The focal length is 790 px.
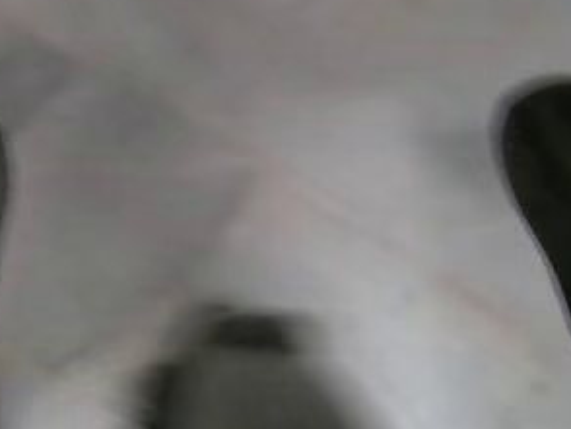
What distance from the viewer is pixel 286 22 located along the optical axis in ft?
2.106

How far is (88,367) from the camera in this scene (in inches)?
23.33

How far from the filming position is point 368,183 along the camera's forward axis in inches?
24.72

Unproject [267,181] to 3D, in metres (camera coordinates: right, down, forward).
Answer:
(-0.015, -0.026, 0.622)

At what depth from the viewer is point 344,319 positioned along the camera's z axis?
618 millimetres

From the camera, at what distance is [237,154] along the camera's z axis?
24.46 inches

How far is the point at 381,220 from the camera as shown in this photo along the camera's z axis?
62.5 centimetres

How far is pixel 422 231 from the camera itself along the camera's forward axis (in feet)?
2.054

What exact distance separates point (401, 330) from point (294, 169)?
0.469 feet

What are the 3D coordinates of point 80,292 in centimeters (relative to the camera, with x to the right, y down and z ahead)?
(-15.7, 6.0, 59.6)

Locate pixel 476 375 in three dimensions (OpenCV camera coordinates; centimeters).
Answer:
(13.6, 11.5, 61.6)

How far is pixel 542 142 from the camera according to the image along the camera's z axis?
0.322 ft

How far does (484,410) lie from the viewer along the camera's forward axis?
2.015 feet
